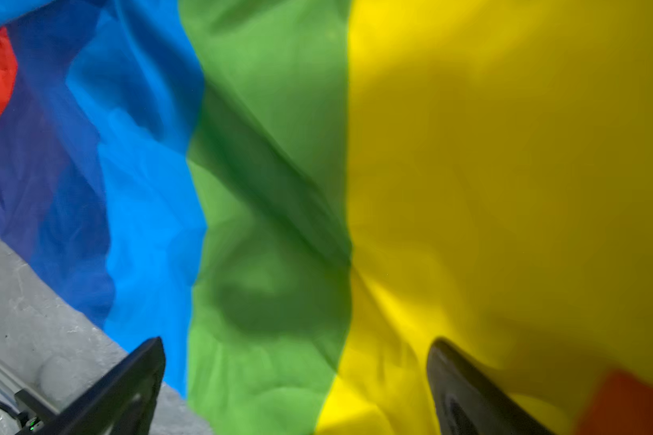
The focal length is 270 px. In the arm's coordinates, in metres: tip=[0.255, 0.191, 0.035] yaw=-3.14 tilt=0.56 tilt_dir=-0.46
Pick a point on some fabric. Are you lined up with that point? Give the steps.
Fabric: at (308, 166)
Spot straight below the gripper: (321, 315)
Gap right in the image ≈ -0.005 m
Gap up in the image ≈ 0.058 m
Image right, in the arm's axes = (cos(yaw), sin(yaw)) = (cos(-3.14), sin(-3.14)) = (-1.000, -0.002)
Image up, in the arm's axes = (-sin(yaw), cos(yaw)) = (0.002, -1.000)
Move = gap right * image right + gap up * image up = -0.005 * (-1.000, -0.002) + 0.058 * (0.002, -1.000) = (0.005, -0.058) m
Goal = tip + move = (0.255, 0.191) + (0.005, -0.058) = (0.260, 0.133) m
Length of the move = sqrt(0.005^2 + (-0.058)^2) = 0.058 m
Lined up (within 0.02 m)? 0.058 >= 0.02, so no
